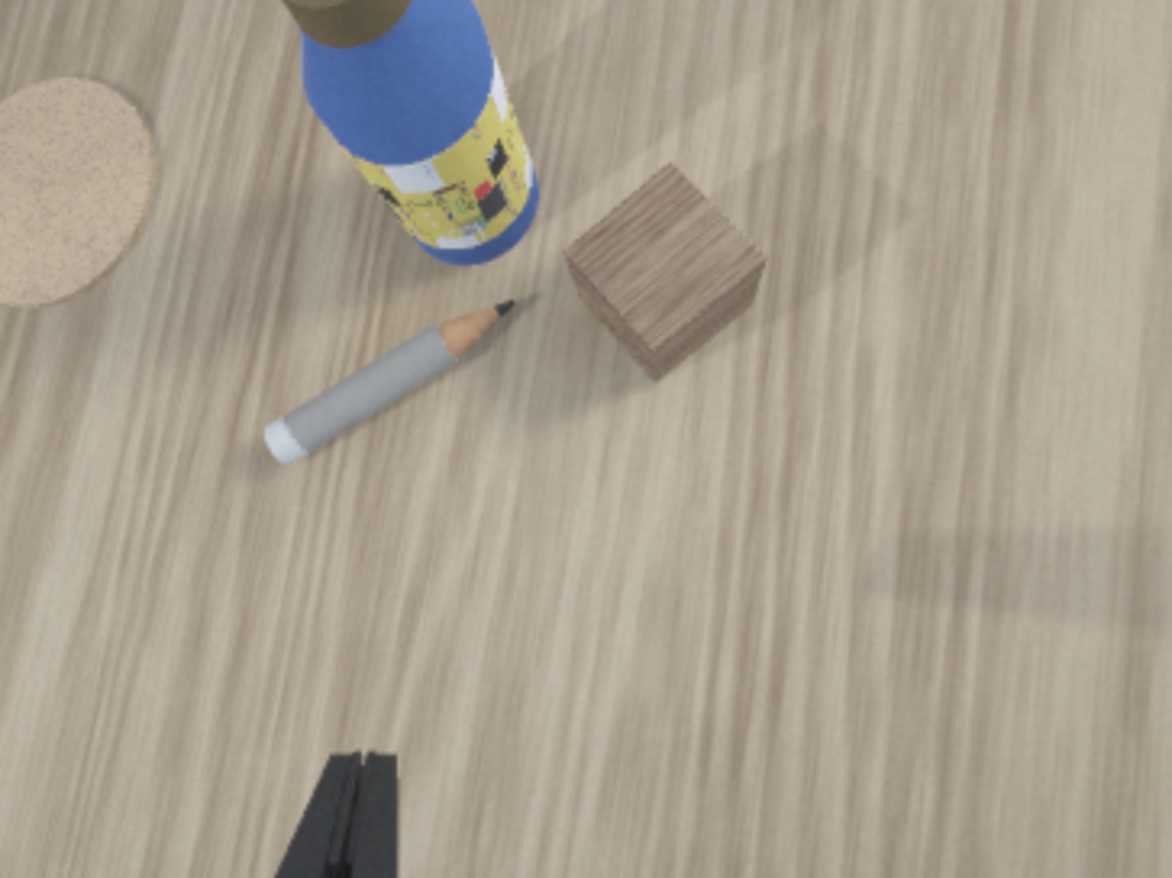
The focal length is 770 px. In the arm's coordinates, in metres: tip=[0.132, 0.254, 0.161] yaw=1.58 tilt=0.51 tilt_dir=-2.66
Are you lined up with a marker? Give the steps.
Marker: pixel (379, 385)
Spot straight below the gripper: (483, 695)
Error right in the image ≈ -0.032 m
Error up in the image ≈ 0.099 m
Image right, in the arm's axes = (cos(yaw), sin(yaw)) = (cos(1.58), sin(1.58)) = (-0.009, 1.000)
Image up, in the arm's axes = (-sin(yaw), cos(yaw)) = (-1.000, -0.009)
Move = error right × image right + error up × image up = -0.032 × (-0.009, 1.000) + 0.099 × (-1.000, -0.009) = (-0.099, -0.033) m
Goal = tip + move = (0.132, 0.254) + (-0.099, -0.033) = (0.033, 0.221) m
Length of the move = √((-0.099)² + (-0.033)²) = 0.104 m
Lined up (within 0.02 m)? 0.104 ≥ 0.02, so no
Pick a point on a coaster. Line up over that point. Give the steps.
Coaster: pixel (50, 192)
Spot straight below the gripper: (483, 695)
Error right in the image ≈ -0.180 m
Error up in the image ≈ 0.190 m
Image right, in the arm's axes = (cos(yaw), sin(yaw)) = (cos(1.58), sin(1.58)) = (-0.009, 1.000)
Image up, in the arm's axes = (-sin(yaw), cos(yaw)) = (-1.000, -0.009)
Move = error right × image right + error up × image up = -0.180 × (-0.009, 1.000) + 0.190 × (-1.000, -0.009) = (-0.188, -0.182) m
Goal = tip + move = (0.132, 0.254) + (-0.188, -0.182) = (-0.056, 0.072) m
Length of the move = √((-0.188)² + (-0.182)²) = 0.262 m
Lined up before moving (within 0.02 m)? 0.262 ≥ 0.02, so no
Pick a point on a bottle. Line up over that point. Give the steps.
Bottle: pixel (401, 72)
Spot straight below the gripper: (483, 695)
Error right in the image ≈ 0.003 m
Error up in the image ≈ 0.153 m
Image right, in the arm's axes = (cos(yaw), sin(yaw)) = (cos(1.58), sin(1.58)) = (-0.009, 1.000)
Image up, in the arm's axes = (-sin(yaw), cos(yaw)) = (-1.000, -0.009)
Move = error right × image right + error up × image up = 0.003 × (-0.009, 1.000) + 0.153 × (-1.000, -0.009) = (-0.153, 0.002) m
Goal = tip + move = (0.132, 0.254) + (-0.153, 0.002) = (-0.021, 0.256) m
Length of the move = √((-0.153)² + 0.002²) = 0.153 m
Lined up before moving (within 0.02 m)? 0.153 ≥ 0.02, so no
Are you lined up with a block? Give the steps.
Block: pixel (666, 272)
Spot straight below the gripper: (483, 695)
Error right in the image ≈ 0.061 m
Error up in the image ≈ 0.121 m
Image right, in the arm's axes = (cos(yaw), sin(yaw)) = (cos(1.58), sin(1.58)) = (-0.009, 1.000)
Image up, in the arm's axes = (-sin(yaw), cos(yaw)) = (-1.000, -0.009)
Move = error right × image right + error up × image up = 0.061 × (-0.009, 1.000) + 0.121 × (-1.000, -0.009) = (-0.122, 0.060) m
Goal = tip + move = (0.132, 0.254) + (-0.122, 0.060) = (0.010, 0.314) m
Length of the move = √((-0.122)² + 0.060²) = 0.136 m
Lined up (within 0.02 m)? 0.136 ≥ 0.02, so no
